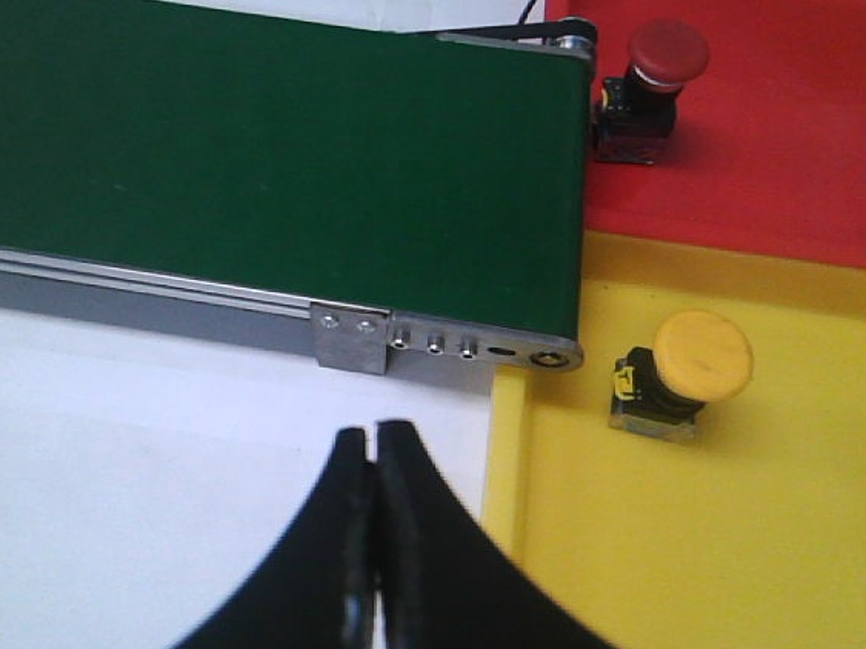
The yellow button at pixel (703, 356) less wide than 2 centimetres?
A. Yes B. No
B
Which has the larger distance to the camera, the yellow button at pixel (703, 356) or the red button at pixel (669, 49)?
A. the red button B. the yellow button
A
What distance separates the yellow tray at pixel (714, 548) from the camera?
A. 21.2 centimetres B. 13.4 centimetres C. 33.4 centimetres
C
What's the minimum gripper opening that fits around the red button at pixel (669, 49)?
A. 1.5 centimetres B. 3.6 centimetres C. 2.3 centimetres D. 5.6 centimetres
B
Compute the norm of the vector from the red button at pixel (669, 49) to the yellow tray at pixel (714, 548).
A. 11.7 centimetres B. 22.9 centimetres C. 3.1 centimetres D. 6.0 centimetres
B
